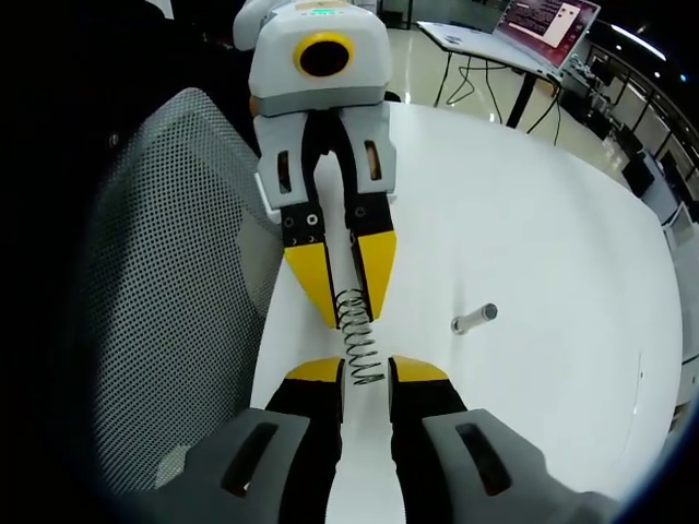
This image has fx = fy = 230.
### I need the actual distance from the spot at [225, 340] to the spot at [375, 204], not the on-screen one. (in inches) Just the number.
6.9

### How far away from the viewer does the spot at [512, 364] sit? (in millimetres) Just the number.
162

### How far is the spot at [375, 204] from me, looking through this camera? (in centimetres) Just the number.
11.9

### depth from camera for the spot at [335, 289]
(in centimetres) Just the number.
20.2

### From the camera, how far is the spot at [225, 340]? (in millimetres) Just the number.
177

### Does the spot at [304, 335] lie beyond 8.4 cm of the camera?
Yes.

